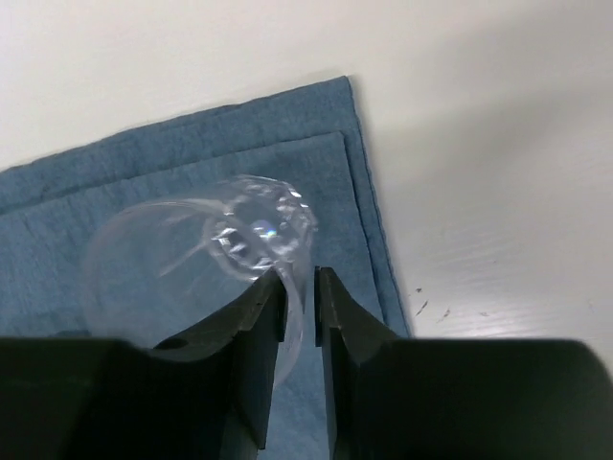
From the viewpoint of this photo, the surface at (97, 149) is 23 cm away.
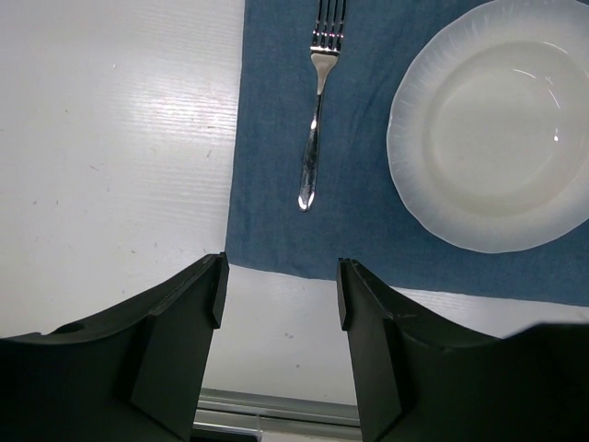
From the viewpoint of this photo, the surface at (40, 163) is 35 cm away.
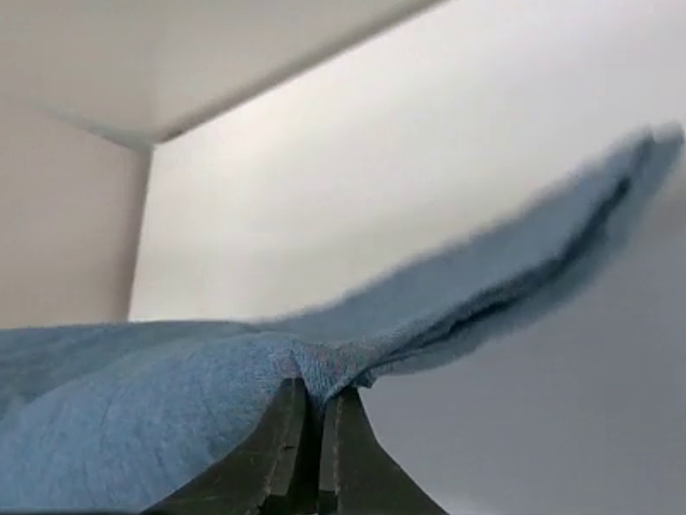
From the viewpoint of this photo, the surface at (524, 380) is 45 cm away.
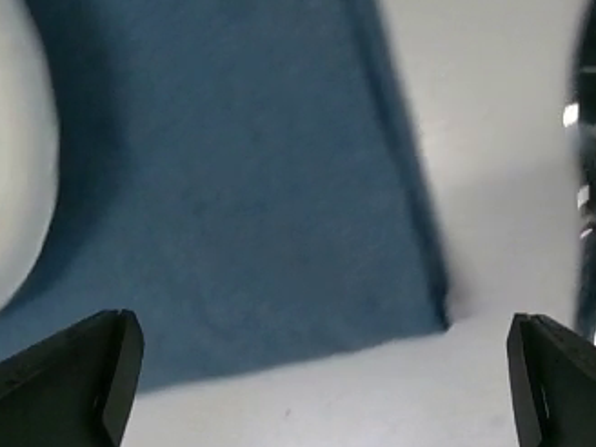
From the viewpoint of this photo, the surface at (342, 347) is 31 cm away.
